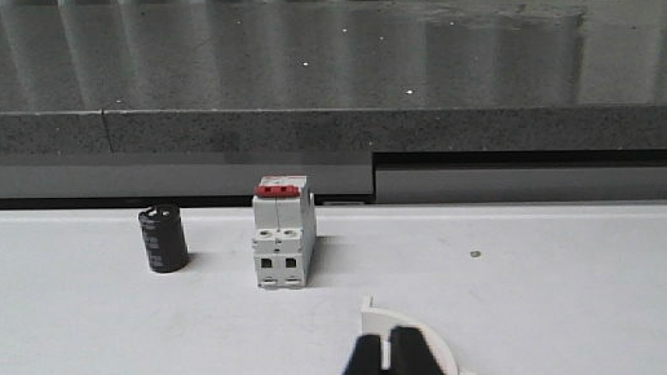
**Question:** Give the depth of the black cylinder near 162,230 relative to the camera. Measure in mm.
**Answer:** 481 mm

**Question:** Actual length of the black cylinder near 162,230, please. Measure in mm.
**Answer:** 51 mm

